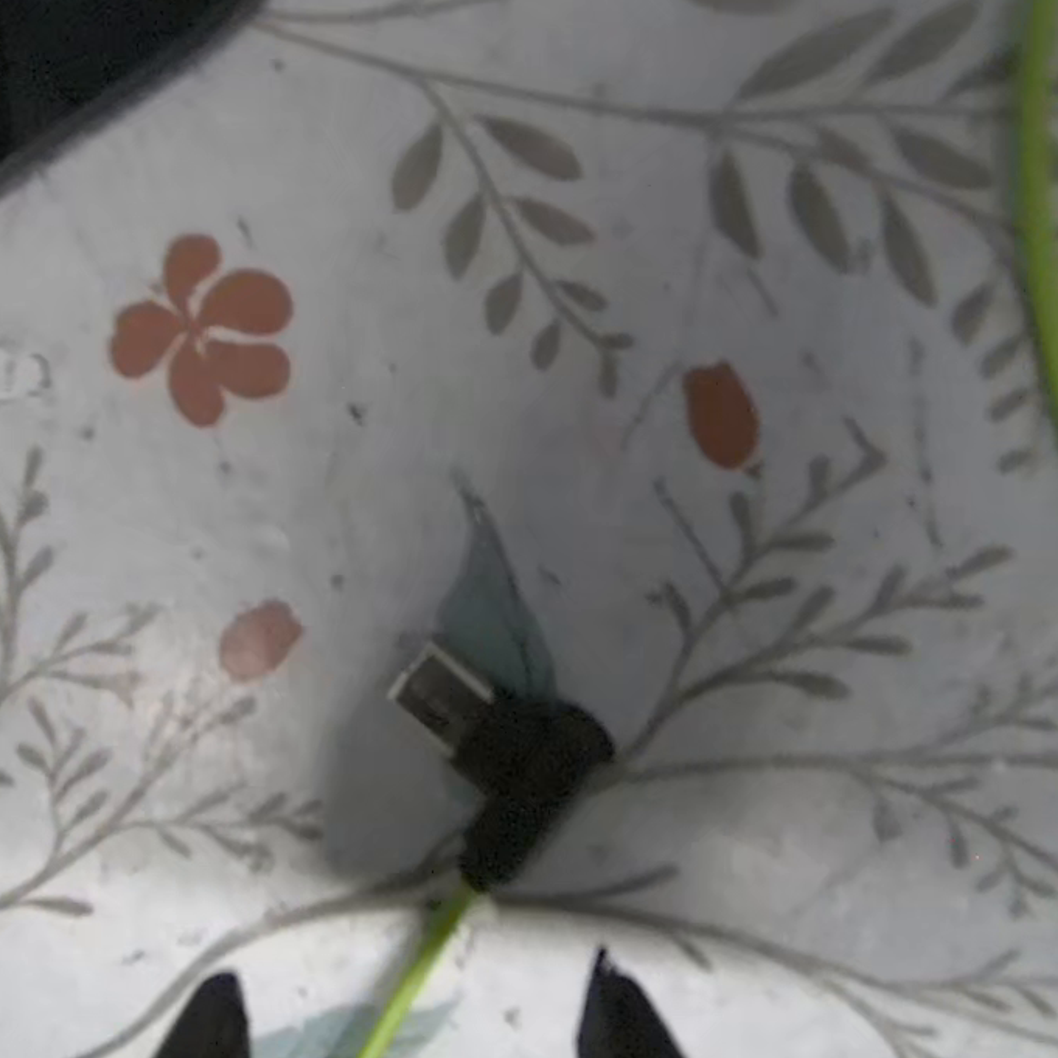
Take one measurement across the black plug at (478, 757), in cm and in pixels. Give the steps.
True size ≈ 2.0 cm
Edge pixels: (393, 686), (556, 822)
Size in pixels = √((556 − 393)² + (822 − 686)²) = 212 px
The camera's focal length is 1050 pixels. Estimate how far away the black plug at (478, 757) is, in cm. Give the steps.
Distance from the camera = focal length × true size ÷ size in pixels = 1050 × 2.0 ÷ 212 = 9.9 cm
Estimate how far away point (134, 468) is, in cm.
10.1
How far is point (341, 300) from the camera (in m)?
0.095
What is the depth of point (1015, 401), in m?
0.092
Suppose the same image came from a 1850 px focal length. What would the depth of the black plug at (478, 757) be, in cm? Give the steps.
Distance from the camera = focal length × true size ÷ size in pixels = 1850 × 2.0 ÷ 212 = 17.5 cm
